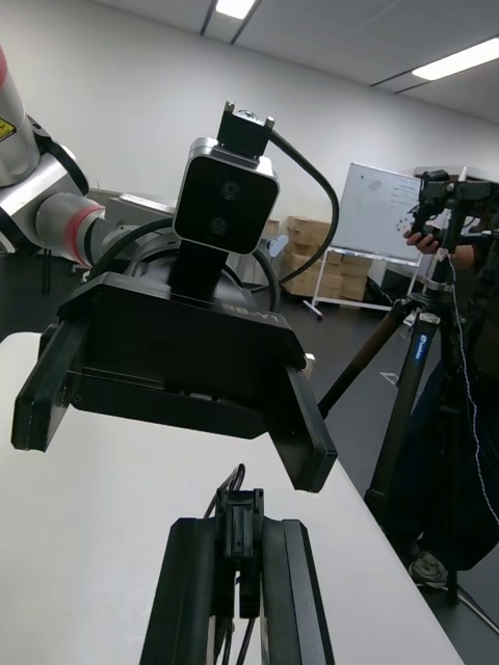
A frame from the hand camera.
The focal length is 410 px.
Depth estimate for pixel <422, 29>, please.

The camera is 349 centimeters from pixel <422, 29>.

Given pixel <240, 188> and pixel <102, 195>, return the one closer to the camera.

I'd say pixel <240, 188>.

what is distance of pixel <117, 11> to the camera

I'd estimate 396 centimeters.

Find the distance between pixel <422, 29> and pixel <102, 195>.

Estimated: 325 centimeters.

I need to know: is pixel <329, 420> over 100 centimeters from the camera?

yes

